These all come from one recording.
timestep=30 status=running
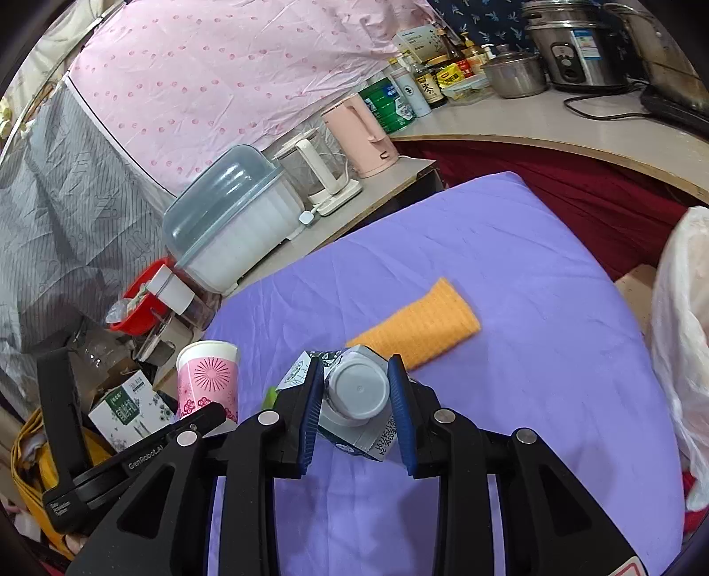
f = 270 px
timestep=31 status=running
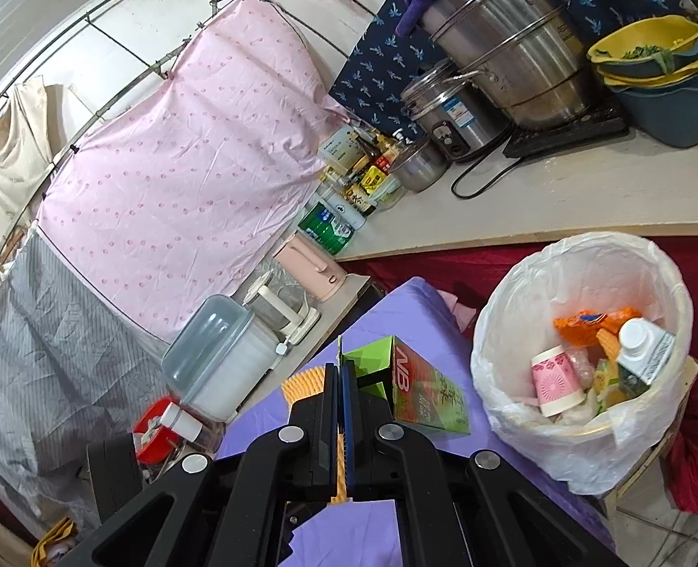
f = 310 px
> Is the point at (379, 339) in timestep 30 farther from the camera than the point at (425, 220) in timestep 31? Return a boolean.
False
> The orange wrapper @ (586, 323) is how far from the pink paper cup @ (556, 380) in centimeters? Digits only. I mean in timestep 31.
8.2
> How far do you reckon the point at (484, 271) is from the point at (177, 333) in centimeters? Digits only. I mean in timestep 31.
103.5
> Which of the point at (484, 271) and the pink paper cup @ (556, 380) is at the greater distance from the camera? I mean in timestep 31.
point at (484, 271)
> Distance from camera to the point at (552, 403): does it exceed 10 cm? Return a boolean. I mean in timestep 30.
True
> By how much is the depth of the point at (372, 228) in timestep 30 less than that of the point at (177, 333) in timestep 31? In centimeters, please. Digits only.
56.1
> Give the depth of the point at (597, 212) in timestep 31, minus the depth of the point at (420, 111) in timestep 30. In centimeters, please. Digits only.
-46.8
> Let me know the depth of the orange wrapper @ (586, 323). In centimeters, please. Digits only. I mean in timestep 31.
29.9
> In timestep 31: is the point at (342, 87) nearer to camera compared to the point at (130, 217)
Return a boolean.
False
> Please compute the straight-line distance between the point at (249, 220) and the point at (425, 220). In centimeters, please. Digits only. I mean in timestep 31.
71.3
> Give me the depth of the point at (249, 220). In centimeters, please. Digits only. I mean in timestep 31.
113.8
